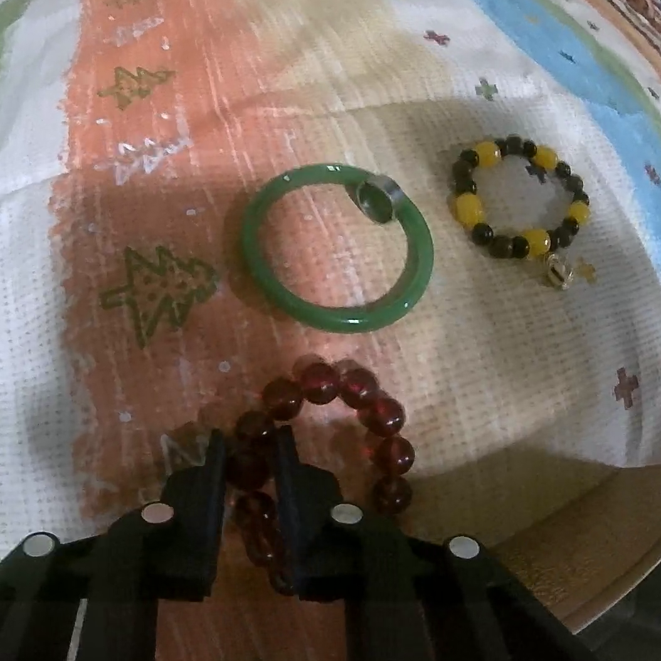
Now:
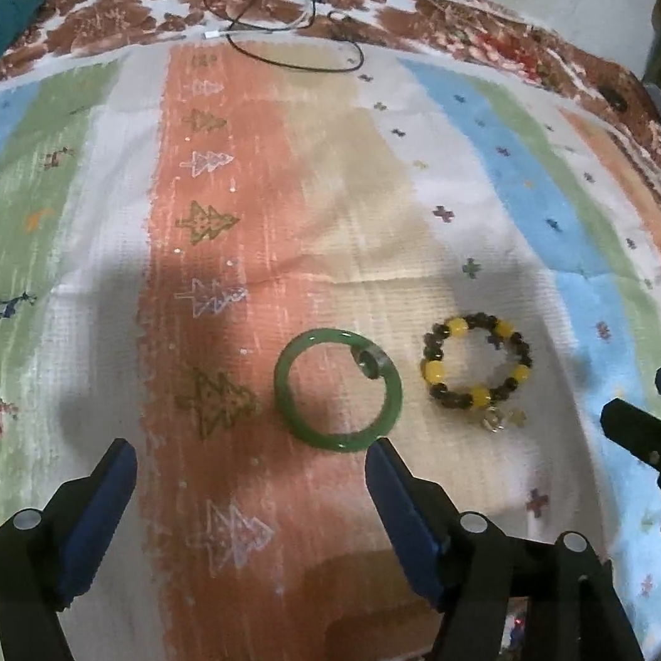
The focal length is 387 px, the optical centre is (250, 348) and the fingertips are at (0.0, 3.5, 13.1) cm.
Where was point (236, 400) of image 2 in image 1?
[186, 280]
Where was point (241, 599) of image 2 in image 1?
[232, 582]
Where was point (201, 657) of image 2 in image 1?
out of view
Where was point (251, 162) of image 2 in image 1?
[186, 16]
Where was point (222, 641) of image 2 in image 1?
[215, 642]
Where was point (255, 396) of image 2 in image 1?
[214, 270]
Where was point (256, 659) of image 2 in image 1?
[266, 657]
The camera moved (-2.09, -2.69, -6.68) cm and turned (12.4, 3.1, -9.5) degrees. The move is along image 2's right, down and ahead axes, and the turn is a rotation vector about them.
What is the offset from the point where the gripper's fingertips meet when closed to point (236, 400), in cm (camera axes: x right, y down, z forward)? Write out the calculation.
Same point in image 1: (186, 280)
Lens distortion: small
Corrected for the turn = (186, 280) rotated by (-12.4, -3.1, 9.5) degrees = (171, 353)
Shift in x = 171 - 236 = -65 px
Pixels from centre = 171 - 250 = -79 px
Depth = (focal length × move right - pixels from centre × move ahead) / shift = (387 × (-2.09) - (-79) × (-6.68)) / (-65) = (-808.83 - 527.72) / (-65) = -1336.55 / (-65) = 20.6 cm
Right of the camera = (x - centre x) × depth / focal length = (236 - 250) × 20.6 / 387 = -0.7 cm
Down from the camera = (y - centre y) × depth / focal length = (400 - 348) × 20.6 / 387 = 2.8 cm
Offset = (right, down, depth) - fingertips = (-0.7, 2.8, 20.6) - (0.0, 3.5, 13.1) = (-0.7, -0.7, 7.5) cm
Would closing now pinch that exact spot? no
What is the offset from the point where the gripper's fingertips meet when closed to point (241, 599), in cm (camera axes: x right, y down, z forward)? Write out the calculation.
Same point in image 1: (232, 582)
Lens distortion: too large to triangulate
Depth by eye ≈ 15.7 cm
Right of the camera ≈ -0.5 cm
Down from the camera ≈ 12.0 cm
Offset = (right, down, depth) - fingertips = (-0.5, 12.0, 15.7) - (0.0, 3.5, 13.1) = (-0.5, 8.5, 2.6) cm
Would closing now pinch that exact spot? no
